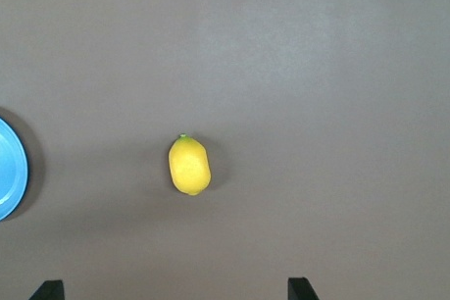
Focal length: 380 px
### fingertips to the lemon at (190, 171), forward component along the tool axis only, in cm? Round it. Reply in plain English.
The lemon at (190, 171) lies ahead of the gripper tips, along the gripper axis, by 38 centimetres.

